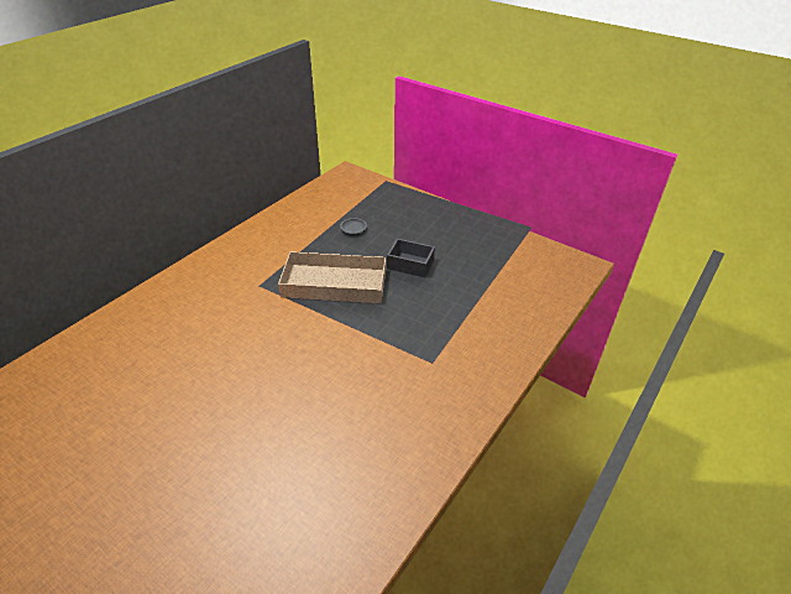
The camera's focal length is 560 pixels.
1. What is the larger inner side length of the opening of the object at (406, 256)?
7.7 cm.
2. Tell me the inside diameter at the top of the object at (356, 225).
5.3 cm.
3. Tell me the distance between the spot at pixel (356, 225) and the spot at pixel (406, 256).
16.1 cm.
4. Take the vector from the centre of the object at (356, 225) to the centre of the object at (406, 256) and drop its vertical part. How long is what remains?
17.9 cm.
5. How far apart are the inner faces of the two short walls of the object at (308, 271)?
19.7 cm.
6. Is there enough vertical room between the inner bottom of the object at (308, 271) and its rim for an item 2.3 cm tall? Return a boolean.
True
